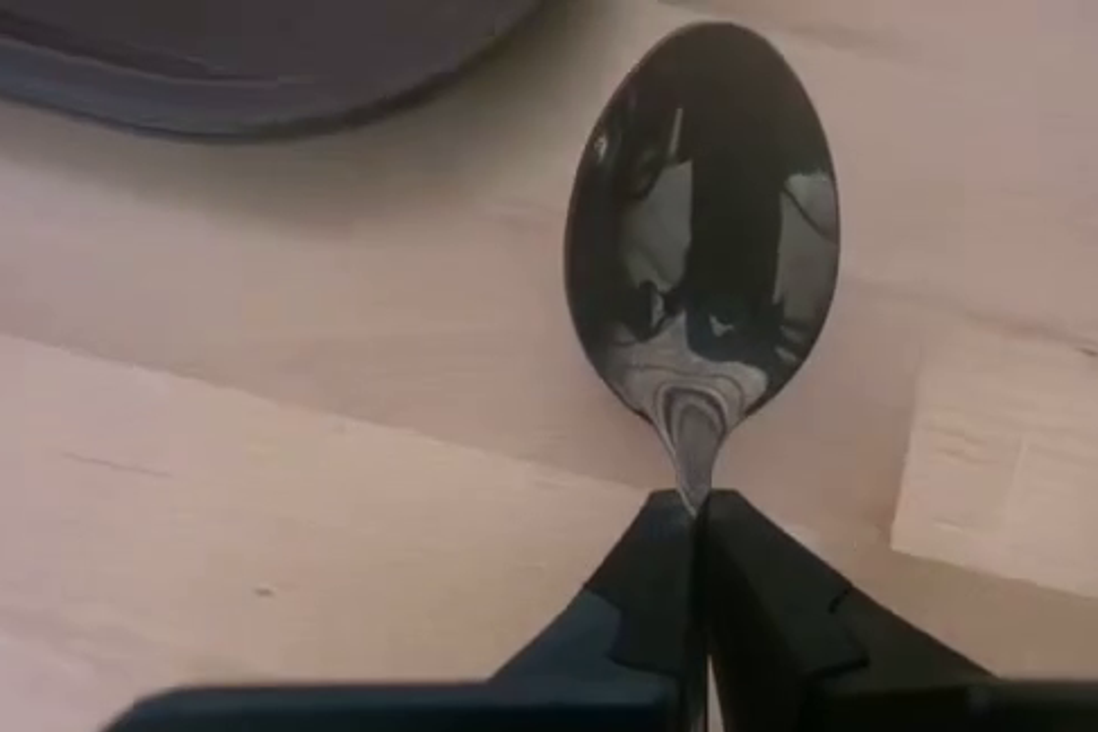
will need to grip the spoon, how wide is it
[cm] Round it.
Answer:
approximately 4 cm
